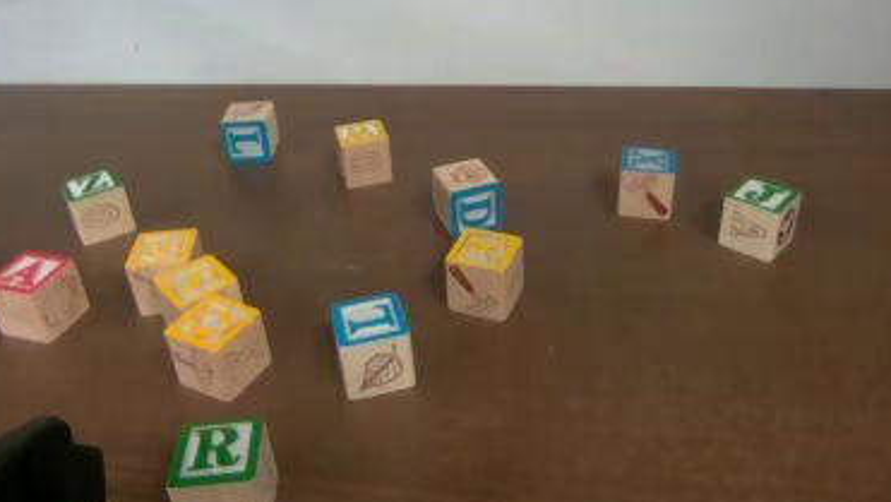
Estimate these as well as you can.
Q1. Is the left half of the image free of the block at (x=219, y=486)?
A) no
B) yes
A1. A)

Q2. Viewing this image upside down (turned, not mirrored), which side of the block at (x=219, y=486) is the cube at (x=368, y=318) on, left or right?
A) left
B) right
A2. A)

Q3. Suppose the gripper picks items starting from the bottom of the frame and working up. Which of the block at (x=219, y=486) or the cube at (x=368, y=318) does it pick second?
A) the cube
B) the block
A3. A)

